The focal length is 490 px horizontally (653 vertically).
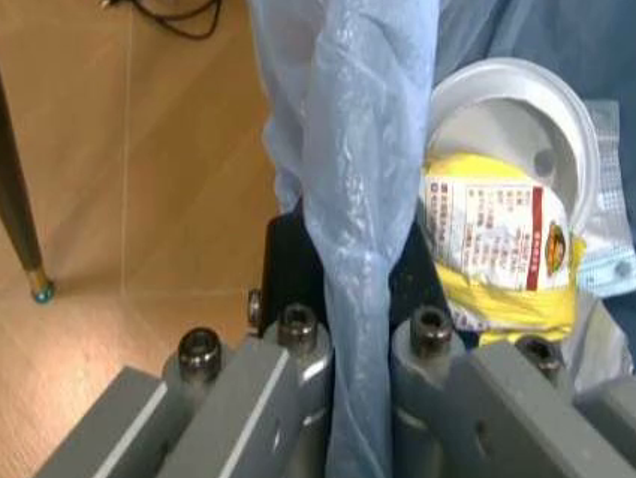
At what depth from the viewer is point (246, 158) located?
0.914 metres

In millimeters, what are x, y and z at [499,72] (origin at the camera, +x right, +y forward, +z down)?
(73, 198, -51)

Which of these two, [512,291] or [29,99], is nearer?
[512,291]

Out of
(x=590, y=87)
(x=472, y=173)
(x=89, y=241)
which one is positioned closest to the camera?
(x=472, y=173)

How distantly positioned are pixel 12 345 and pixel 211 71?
496 millimetres

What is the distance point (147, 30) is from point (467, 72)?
2.840ft

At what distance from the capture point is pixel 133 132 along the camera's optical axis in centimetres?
87.4

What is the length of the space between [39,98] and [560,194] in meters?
0.894

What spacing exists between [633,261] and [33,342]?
0.798 m

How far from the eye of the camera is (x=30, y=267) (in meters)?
0.677

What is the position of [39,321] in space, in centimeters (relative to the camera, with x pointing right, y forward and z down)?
(-44.3, 76.6, 9.8)

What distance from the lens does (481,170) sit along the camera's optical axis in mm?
188

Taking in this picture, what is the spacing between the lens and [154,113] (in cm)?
89.1

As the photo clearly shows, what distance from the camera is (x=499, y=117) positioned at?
0.205 metres

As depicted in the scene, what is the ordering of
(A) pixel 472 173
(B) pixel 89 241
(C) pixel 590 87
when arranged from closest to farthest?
(A) pixel 472 173 < (C) pixel 590 87 < (B) pixel 89 241

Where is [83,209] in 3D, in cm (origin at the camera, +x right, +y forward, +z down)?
(-40.3, 82.2, -3.9)

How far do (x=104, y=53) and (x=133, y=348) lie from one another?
0.423 meters

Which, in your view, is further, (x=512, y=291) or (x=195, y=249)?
(x=195, y=249)

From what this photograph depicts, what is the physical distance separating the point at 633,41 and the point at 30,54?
0.949m

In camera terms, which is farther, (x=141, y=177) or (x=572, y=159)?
(x=141, y=177)

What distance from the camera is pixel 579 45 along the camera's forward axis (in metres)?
0.215

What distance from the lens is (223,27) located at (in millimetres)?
969

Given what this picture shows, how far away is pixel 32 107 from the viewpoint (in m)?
0.841
